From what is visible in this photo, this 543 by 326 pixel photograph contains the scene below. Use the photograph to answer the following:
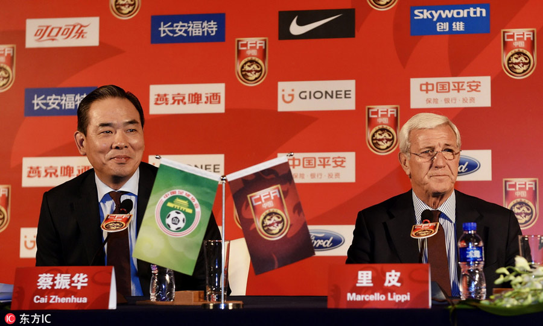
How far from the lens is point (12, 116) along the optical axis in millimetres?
4219

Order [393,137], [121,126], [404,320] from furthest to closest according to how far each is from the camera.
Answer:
1. [393,137]
2. [121,126]
3. [404,320]

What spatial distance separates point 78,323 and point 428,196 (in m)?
1.72

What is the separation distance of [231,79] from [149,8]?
2.44ft

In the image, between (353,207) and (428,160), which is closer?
(428,160)

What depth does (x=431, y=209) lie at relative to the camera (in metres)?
2.76

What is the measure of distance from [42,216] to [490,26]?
8.90ft

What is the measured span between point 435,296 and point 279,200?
0.48 meters

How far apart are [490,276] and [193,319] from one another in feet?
4.61

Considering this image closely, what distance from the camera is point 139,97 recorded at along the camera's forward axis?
161 inches

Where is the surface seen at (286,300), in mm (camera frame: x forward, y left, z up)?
(1970, -45, -422)

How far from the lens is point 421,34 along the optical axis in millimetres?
3857

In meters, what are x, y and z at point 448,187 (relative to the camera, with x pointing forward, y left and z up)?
(2.74, -0.76, -0.11)

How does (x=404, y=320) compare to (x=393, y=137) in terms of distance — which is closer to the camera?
(x=404, y=320)

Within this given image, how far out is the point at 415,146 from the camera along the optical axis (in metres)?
2.80

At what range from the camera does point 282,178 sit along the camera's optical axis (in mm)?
1702

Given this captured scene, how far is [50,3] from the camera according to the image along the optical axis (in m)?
4.25

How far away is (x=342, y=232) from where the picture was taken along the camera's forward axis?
3852mm

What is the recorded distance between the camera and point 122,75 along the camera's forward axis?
414 centimetres

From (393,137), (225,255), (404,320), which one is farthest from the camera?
(393,137)

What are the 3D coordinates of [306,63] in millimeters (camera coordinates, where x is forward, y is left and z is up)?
(3955, -218, 613)

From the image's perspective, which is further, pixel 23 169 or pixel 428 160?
pixel 23 169

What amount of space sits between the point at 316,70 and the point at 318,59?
0.22 feet
